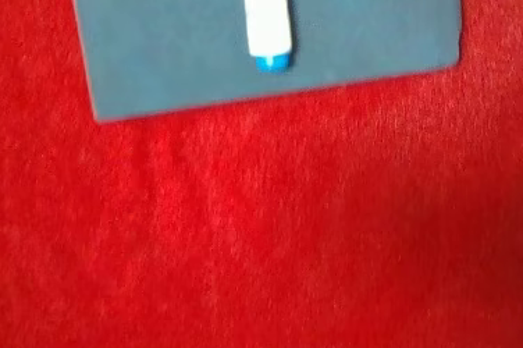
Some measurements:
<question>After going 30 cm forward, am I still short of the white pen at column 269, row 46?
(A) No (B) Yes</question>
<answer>A</answer>
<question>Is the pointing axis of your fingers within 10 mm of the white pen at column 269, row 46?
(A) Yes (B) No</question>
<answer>B</answer>
